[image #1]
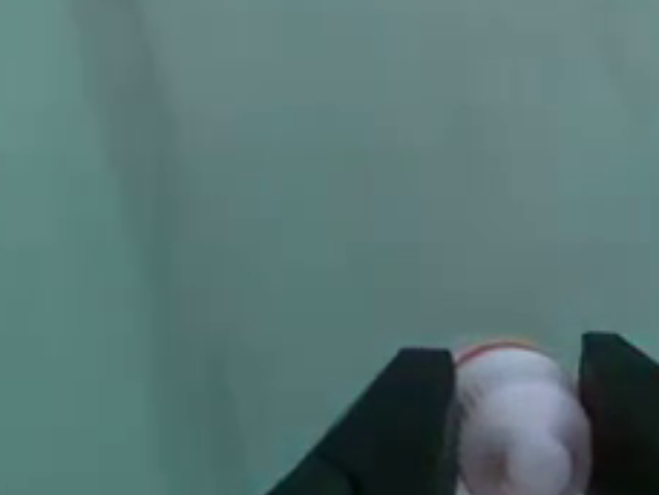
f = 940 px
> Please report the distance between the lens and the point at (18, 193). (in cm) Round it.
13 cm.
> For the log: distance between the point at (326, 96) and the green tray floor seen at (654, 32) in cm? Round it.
5 cm.
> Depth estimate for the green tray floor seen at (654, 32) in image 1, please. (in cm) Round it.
12 cm.
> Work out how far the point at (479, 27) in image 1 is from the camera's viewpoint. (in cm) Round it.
13 cm.
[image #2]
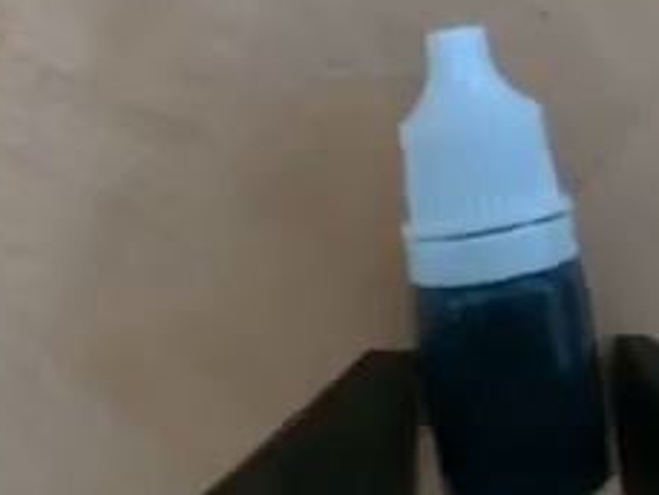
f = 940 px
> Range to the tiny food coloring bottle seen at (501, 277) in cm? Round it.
9 cm.
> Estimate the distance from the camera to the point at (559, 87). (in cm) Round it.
10 cm.
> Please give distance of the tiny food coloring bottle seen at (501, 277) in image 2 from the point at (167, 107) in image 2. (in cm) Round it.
4 cm.
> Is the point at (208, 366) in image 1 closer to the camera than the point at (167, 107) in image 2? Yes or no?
No.
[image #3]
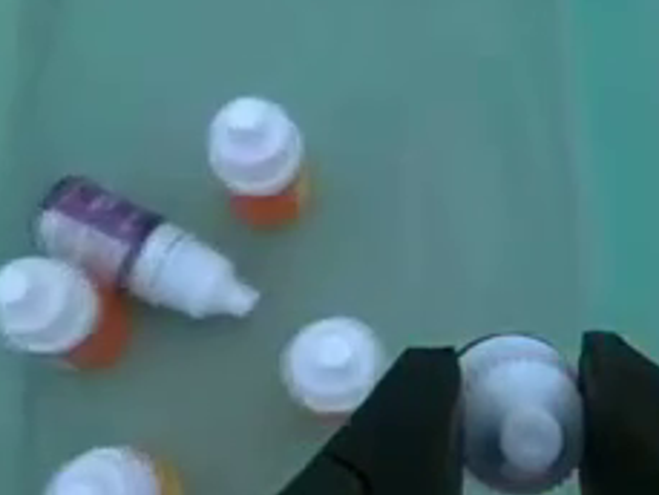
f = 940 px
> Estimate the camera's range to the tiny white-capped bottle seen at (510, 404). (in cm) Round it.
9 cm.
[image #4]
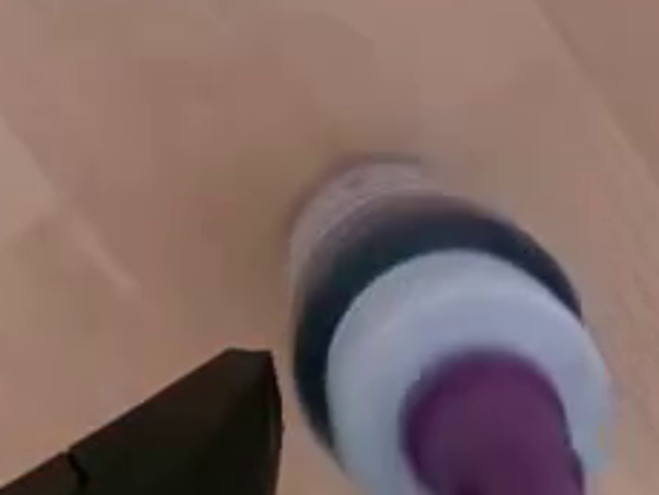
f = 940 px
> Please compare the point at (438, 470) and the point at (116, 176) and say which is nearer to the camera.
The point at (438, 470).
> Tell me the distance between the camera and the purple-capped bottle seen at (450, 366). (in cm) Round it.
10 cm.
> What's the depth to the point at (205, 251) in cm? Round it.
17 cm.
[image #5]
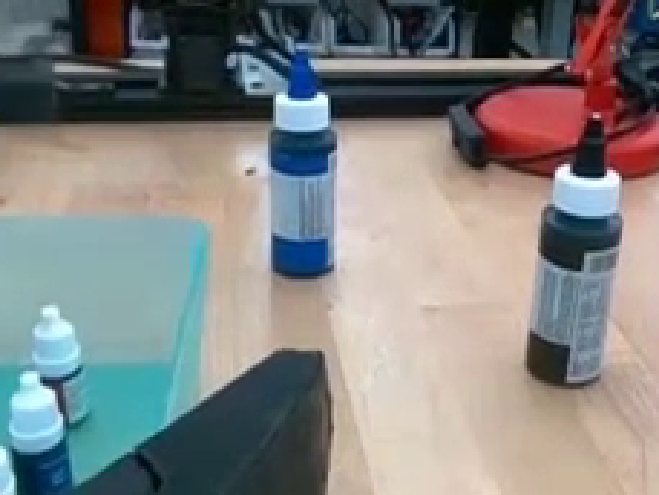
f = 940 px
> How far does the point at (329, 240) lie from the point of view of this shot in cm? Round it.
48 cm.
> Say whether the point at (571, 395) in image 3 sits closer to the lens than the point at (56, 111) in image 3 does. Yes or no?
Yes.
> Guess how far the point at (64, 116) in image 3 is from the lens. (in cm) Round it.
22 cm.
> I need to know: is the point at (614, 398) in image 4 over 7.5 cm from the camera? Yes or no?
Yes.
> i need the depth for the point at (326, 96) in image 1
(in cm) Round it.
13 cm.
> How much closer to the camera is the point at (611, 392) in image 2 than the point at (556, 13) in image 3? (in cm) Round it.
12 cm.
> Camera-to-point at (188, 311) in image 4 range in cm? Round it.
17 cm.
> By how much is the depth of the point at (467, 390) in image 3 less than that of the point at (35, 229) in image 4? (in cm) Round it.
8 cm.
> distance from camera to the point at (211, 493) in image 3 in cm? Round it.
20 cm.
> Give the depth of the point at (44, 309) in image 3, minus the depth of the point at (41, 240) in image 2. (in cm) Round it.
7 cm.
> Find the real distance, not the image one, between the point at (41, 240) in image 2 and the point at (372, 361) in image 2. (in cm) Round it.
4 cm.
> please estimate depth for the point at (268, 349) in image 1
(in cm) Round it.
13 cm.
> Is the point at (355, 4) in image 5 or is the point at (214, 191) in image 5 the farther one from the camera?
The point at (355, 4) in image 5.
